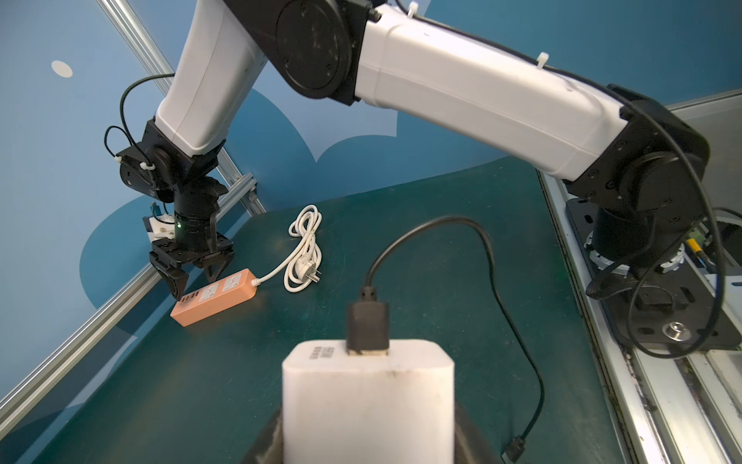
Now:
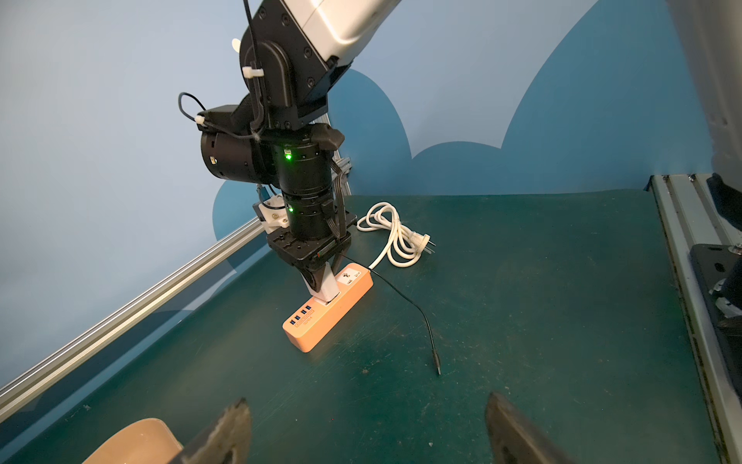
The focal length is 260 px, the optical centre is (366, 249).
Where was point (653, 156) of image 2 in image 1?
hidden
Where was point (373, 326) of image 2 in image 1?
hidden
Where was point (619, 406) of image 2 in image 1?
[525, 387]
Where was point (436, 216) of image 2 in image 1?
[350, 217]
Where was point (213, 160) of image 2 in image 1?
moved
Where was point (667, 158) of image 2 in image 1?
hidden
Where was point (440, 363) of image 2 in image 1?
hidden
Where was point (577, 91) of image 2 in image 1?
hidden
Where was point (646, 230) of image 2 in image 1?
[530, 193]
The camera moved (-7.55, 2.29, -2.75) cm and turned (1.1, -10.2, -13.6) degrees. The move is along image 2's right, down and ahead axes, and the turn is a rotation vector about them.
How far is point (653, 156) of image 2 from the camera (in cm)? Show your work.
Match in image 1: hidden, so can't triangulate
Depth by eye: about 43.2 cm
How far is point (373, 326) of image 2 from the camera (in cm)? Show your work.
Match in image 1: hidden, so can't triangulate
Depth by eye: about 36.1 cm
